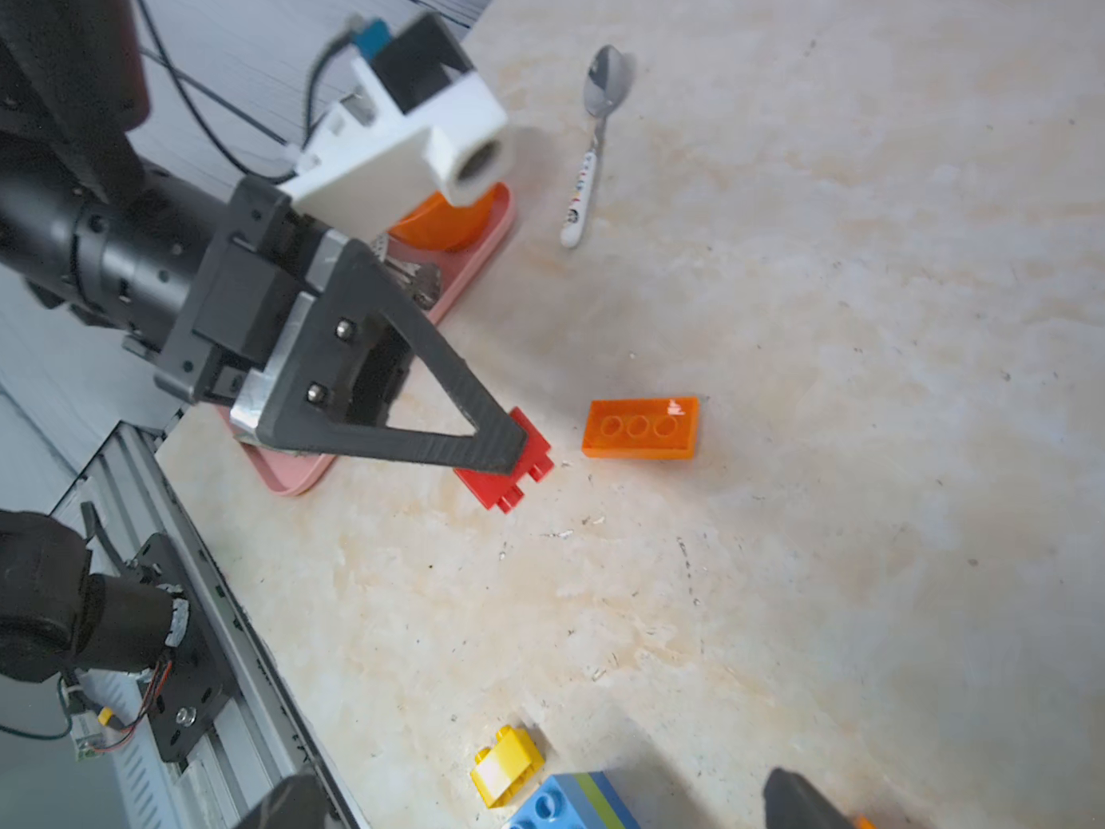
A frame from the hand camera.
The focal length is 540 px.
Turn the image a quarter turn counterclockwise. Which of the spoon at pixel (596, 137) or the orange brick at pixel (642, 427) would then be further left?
the spoon
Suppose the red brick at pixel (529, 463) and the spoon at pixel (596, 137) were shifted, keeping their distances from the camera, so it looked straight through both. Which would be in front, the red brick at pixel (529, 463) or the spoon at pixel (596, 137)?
the red brick
